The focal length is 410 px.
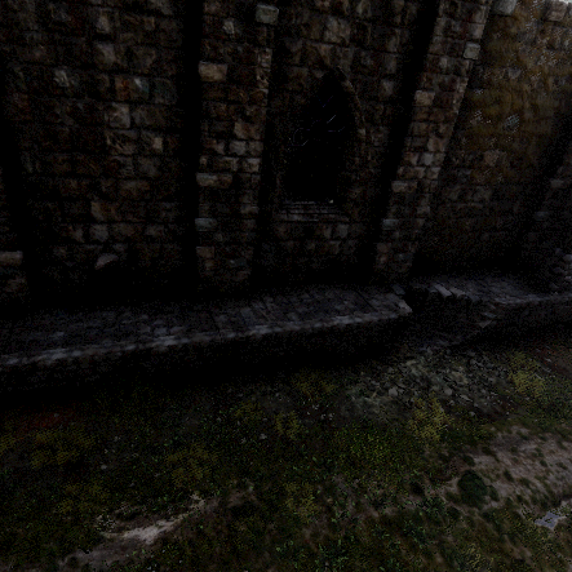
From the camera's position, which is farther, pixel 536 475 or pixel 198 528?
pixel 536 475

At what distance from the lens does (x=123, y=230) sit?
8521 millimetres

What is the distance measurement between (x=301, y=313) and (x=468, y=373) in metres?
4.49

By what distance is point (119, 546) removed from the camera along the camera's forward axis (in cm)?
574

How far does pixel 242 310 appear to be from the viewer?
31.6ft

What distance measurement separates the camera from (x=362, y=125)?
9.19 meters

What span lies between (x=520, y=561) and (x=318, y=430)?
3604 millimetres

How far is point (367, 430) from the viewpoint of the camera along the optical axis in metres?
8.44

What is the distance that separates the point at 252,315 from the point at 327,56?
565 centimetres

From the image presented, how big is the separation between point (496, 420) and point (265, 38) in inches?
358

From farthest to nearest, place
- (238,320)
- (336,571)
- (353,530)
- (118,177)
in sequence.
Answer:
1. (238,320)
2. (118,177)
3. (353,530)
4. (336,571)

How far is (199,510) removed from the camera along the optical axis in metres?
6.36

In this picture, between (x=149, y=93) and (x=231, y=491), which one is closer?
(x=231, y=491)

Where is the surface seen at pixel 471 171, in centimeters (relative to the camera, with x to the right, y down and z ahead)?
(486, -304, 1106)

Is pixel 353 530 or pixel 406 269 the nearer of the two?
pixel 353 530

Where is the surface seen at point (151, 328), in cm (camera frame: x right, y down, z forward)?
(-286, 89, 862)

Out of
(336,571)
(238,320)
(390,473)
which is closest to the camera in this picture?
(336,571)

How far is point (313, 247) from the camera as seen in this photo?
34.3 ft

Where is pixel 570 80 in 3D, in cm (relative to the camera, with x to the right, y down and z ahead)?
(716, -522, 1069)

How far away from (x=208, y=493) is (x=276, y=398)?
8.31 feet

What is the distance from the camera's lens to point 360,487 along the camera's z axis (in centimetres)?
722

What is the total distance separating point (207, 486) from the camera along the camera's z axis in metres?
6.79

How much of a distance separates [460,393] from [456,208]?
496cm
